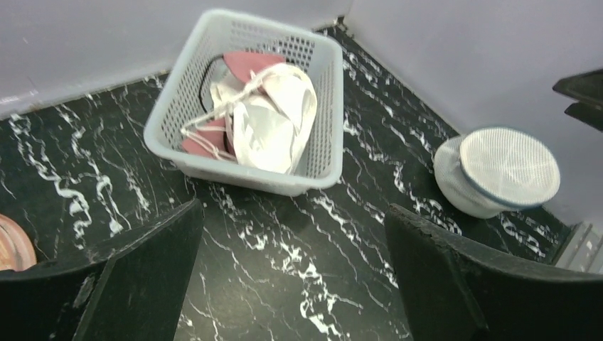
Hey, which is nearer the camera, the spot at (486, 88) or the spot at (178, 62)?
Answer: The spot at (178, 62).
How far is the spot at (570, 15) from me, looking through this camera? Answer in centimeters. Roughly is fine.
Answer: 51 cm.
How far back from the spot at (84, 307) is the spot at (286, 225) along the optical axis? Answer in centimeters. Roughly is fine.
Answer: 41 cm.
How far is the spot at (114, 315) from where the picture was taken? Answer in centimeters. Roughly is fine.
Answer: 8 cm.
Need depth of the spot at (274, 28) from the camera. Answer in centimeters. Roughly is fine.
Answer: 58 cm.
